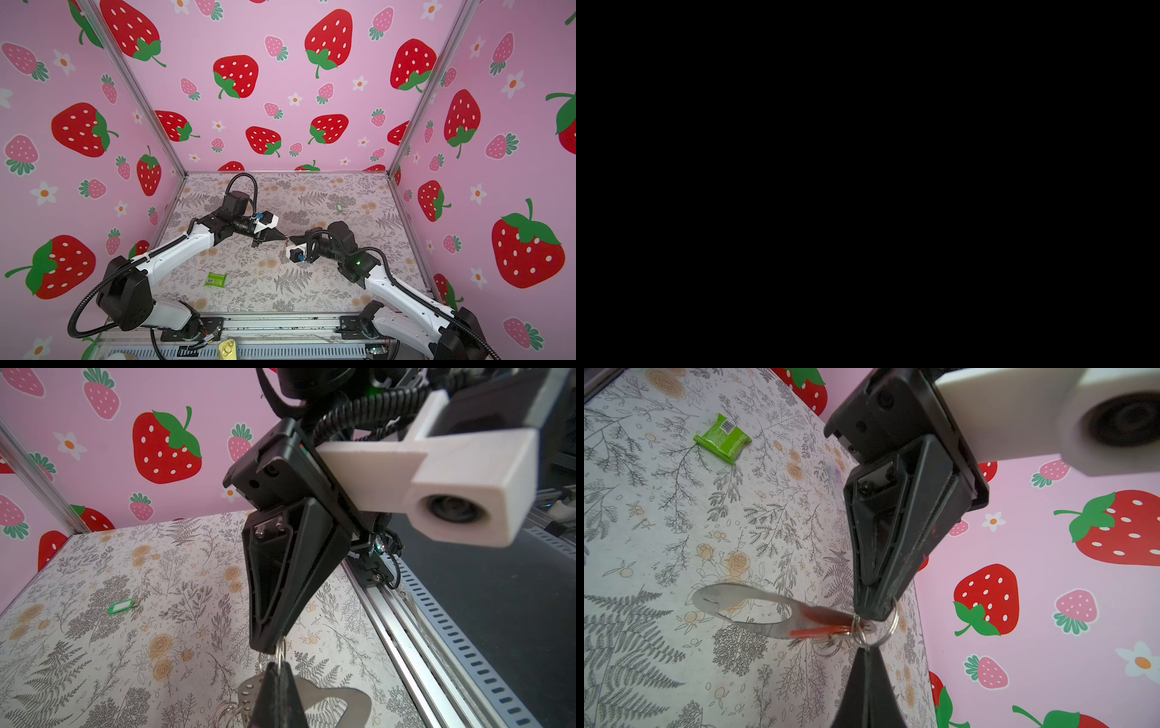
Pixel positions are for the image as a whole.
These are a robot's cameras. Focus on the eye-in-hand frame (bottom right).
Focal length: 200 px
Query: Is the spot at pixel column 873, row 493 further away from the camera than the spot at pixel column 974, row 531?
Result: No.
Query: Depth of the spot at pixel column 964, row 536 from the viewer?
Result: I'd estimate 0.675 meters.
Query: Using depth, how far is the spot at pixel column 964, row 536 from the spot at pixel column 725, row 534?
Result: approx 0.652 meters
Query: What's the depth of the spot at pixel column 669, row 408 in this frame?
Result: It's 0.273 meters away.
